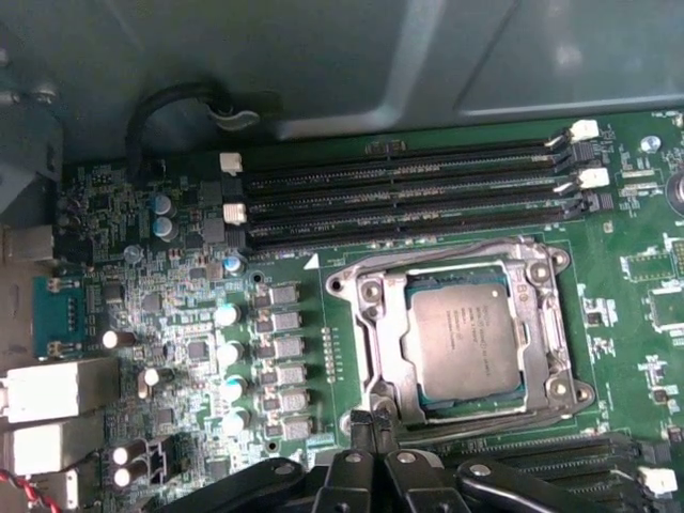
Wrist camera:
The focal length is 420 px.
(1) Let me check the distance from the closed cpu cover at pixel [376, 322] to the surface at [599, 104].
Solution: 13.6cm
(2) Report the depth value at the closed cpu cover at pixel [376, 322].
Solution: 16.8cm
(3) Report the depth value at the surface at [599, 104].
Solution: 18.3cm
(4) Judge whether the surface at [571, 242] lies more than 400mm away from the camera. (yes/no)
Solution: no
